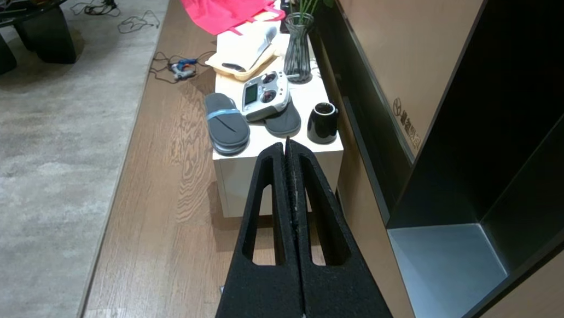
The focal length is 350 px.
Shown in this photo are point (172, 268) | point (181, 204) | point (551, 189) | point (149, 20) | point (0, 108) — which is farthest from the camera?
point (149, 20)

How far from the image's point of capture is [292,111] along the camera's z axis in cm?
107.9

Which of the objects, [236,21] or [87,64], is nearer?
[236,21]

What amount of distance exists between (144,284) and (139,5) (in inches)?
87.39

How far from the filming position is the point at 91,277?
113.8 centimetres

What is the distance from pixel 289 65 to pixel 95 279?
999 mm

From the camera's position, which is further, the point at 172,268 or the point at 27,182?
the point at 27,182

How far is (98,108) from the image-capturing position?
1.753 meters

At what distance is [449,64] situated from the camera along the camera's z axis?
61.4 centimetres

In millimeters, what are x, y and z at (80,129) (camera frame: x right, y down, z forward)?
(-998, -149, 1646)

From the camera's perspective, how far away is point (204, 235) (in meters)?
1.270

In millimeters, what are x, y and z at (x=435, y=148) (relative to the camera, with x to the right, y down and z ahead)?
(301, -22, 719)

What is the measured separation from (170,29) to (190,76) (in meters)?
0.582

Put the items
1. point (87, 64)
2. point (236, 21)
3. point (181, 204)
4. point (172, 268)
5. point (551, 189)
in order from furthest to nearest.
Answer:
point (87, 64), point (236, 21), point (181, 204), point (172, 268), point (551, 189)

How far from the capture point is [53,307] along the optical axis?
1062 mm

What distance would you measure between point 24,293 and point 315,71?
4.159ft

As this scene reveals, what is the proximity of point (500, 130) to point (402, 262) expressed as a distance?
34.4cm

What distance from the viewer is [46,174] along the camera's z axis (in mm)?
1444

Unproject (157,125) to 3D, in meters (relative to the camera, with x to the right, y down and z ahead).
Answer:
(-0.620, -0.168, 1.681)

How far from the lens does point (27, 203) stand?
1.338m

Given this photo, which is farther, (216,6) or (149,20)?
(149,20)

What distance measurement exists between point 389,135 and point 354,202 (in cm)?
32.7

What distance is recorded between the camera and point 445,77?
0.631 metres
